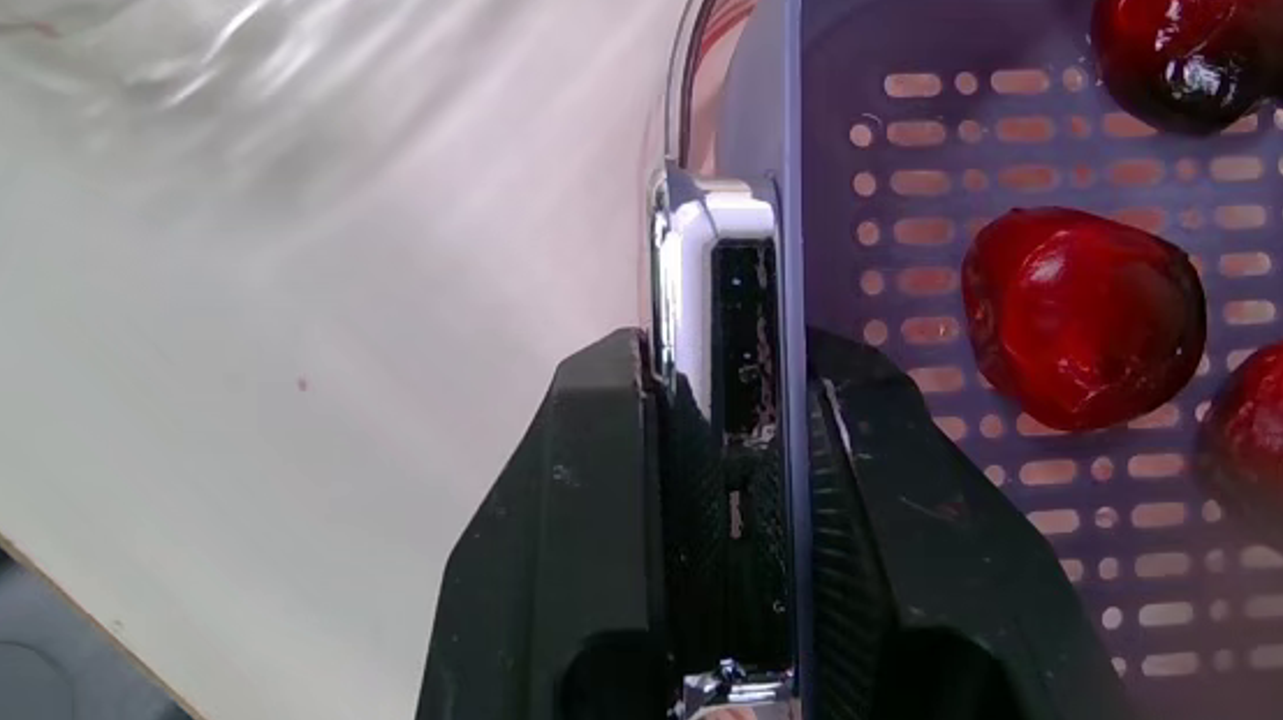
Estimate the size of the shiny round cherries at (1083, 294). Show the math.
Real span ≈ 3.2 cm
Edge pixels: (1083, 211), (1083, 431)
Span in pixels = 431 - 211 = 220 px
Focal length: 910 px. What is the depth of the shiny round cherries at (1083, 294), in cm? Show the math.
Distance = focal length × real span / span in pixels = 910 × 3.2 / 220 = 13.2 cm
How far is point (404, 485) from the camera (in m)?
0.191
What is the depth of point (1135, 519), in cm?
14.4
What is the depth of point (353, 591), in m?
0.190
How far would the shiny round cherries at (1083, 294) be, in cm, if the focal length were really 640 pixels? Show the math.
Distance = focal length × real span / span in pixels = 640 × 3.2 / 220 = 9.3 cm
